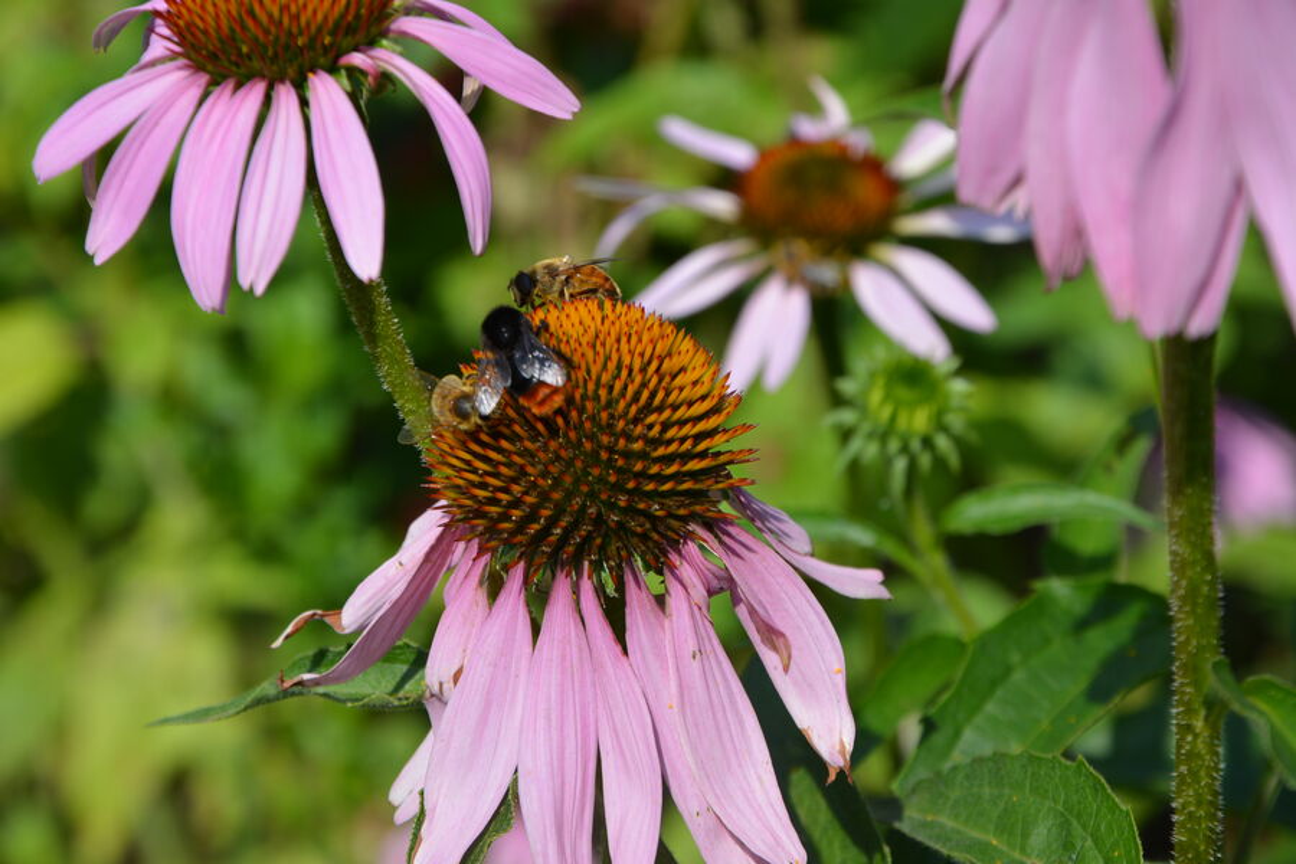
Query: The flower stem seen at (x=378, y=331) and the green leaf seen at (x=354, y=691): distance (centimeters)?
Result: 4.1
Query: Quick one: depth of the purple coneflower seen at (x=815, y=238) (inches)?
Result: 16.3
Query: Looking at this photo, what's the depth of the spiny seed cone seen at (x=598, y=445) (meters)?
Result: 0.252
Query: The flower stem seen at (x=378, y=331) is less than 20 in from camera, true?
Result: yes
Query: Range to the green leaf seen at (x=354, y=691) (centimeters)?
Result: 23.8
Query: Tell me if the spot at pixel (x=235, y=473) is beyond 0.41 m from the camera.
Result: yes
